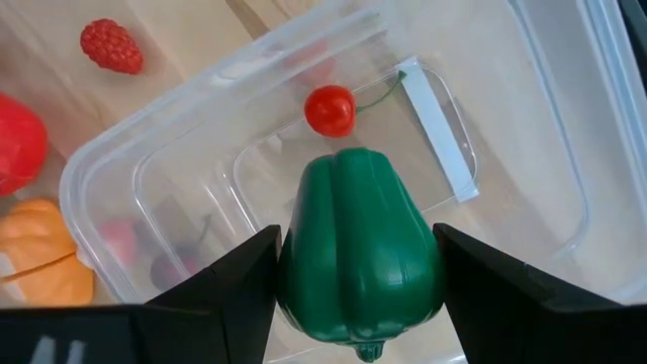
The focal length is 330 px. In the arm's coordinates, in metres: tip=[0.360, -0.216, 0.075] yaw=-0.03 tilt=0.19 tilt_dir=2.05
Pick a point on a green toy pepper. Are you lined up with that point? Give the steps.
Green toy pepper: pixel (360, 257)
Where the gripper would land: (361, 238)
Gap right in the image ≈ 0.000 m
Gap up in the image ≈ 0.006 m (measured parallel to the ground, though from here the point appears below the landing spot)
Image right, in the arm's axes = (cos(yaw), sin(yaw)) = (cos(-0.03), sin(-0.03)) = (1.000, -0.030)
Image up, in the arm's axes = (-sin(yaw), cos(yaw)) = (0.030, 1.000)
Move = gap right · image right + gap up · image up = 0.000 · (1.000, -0.030) + 0.006 · (0.030, 1.000) = (0.000, 0.006) m
Goal = tip + move = (0.360, -0.216) + (0.000, 0.006) = (0.360, -0.210) m
Distance to move = √(0.000² + 0.006²) = 0.006 m
Lined up (within 0.02 m)? 0.006 < 0.02, so yes
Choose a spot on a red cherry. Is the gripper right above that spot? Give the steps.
Red cherry: pixel (331, 109)
Where the gripper would land: (361, 238)
Gap right in the image ≈ -0.015 m
Gap up in the image ≈ 0.043 m
Image right, in the arm's axes = (cos(yaw), sin(yaw)) = (cos(-0.03), sin(-0.03)) = (1.000, -0.030)
Image up, in the arm's axes = (-sin(yaw), cos(yaw)) = (0.030, 1.000)
Move = gap right · image right + gap up · image up = -0.015 · (1.000, -0.030) + 0.043 · (0.030, 1.000) = (-0.014, 0.043) m
Goal = tip + move = (0.360, -0.216) + (-0.014, 0.043) = (0.346, -0.173) m
Distance to move = √((-0.014)² + 0.043²) = 0.045 m
Lined up (within 0.02 m)? 0.045 ≥ 0.02, so no
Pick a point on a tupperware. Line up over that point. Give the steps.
Tupperware: pixel (526, 152)
Where the gripper would land: (361, 238)
Gap right in the image ≈ 0.090 m
Gap up in the image ≈ 0.022 m
Image right, in the arm's axes = (cos(yaw), sin(yaw)) = (cos(-0.03), sin(-0.03)) = (1.000, -0.030)
Image up, in the arm's axes = (-sin(yaw), cos(yaw)) = (0.030, 1.000)
Move = gap right · image right + gap up · image up = 0.090 · (1.000, -0.030) + 0.022 · (0.030, 1.000) = (0.091, 0.019) m
Goal = tip + move = (0.360, -0.216) + (0.091, 0.019) = (0.451, -0.197) m
Distance to move = √(0.091² + 0.019²) = 0.093 m
Lined up before moving (within 0.02 m)? 0.093 ≥ 0.02, so no
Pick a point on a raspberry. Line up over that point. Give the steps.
Raspberry: pixel (111, 46)
Where the gripper would land: (361, 238)
Gap right in the image ≈ -0.125 m
Gap up in the image ≈ 0.074 m
Image right, in the arm's axes = (cos(yaw), sin(yaw)) = (cos(-0.03), sin(-0.03)) = (1.000, -0.030)
Image up, in the arm's axes = (-sin(yaw), cos(yaw)) = (0.030, 1.000)
Move = gap right · image right + gap up · image up = -0.125 · (1.000, -0.030) + 0.074 · (0.030, 1.000) = (-0.123, 0.078) m
Goal = tip + move = (0.360, -0.216) + (-0.123, 0.078) = (0.237, -0.138) m
Distance to move = √((-0.123)² + 0.078²) = 0.146 m
Lined up before moving (within 0.02 m)? 0.146 ≥ 0.02, so no
